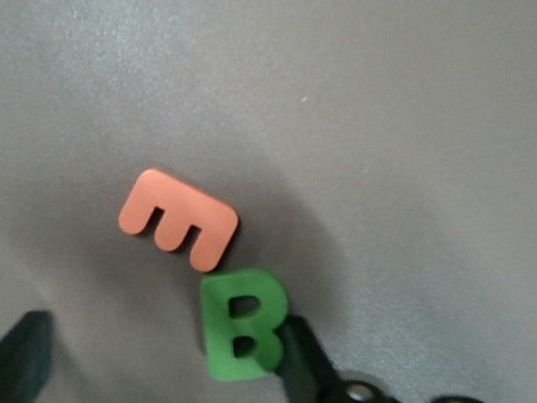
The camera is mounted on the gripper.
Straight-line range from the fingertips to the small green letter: 3.7 centimeters.
